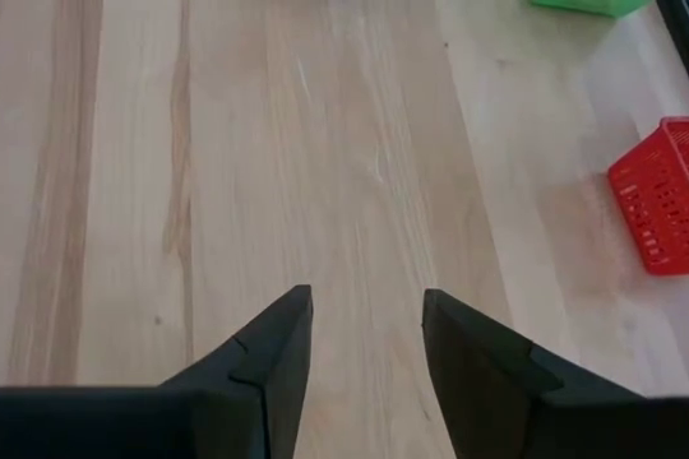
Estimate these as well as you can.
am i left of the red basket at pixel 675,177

Yes

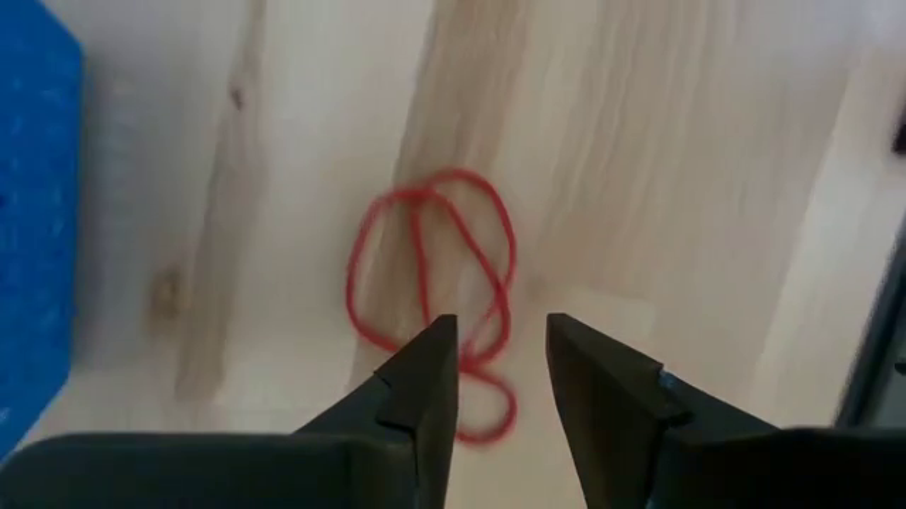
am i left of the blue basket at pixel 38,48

No

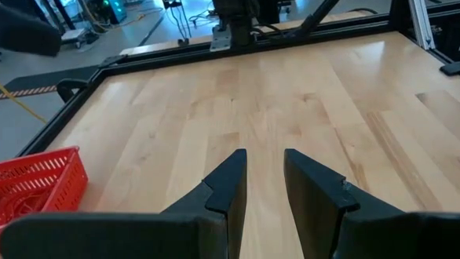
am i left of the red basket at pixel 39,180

No

